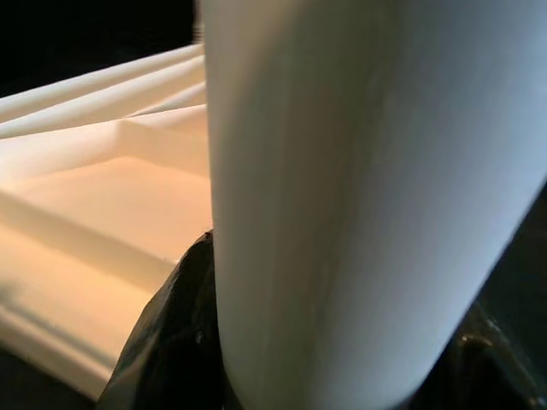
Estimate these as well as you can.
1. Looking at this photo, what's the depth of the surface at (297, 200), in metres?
0.051 metres
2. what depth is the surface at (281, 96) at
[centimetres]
4.6 centimetres
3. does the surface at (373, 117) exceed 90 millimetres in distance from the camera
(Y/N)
N
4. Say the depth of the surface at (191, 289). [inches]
2.6 inches
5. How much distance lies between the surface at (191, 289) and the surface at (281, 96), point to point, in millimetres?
40 millimetres
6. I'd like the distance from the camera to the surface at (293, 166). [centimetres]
4.9 centimetres
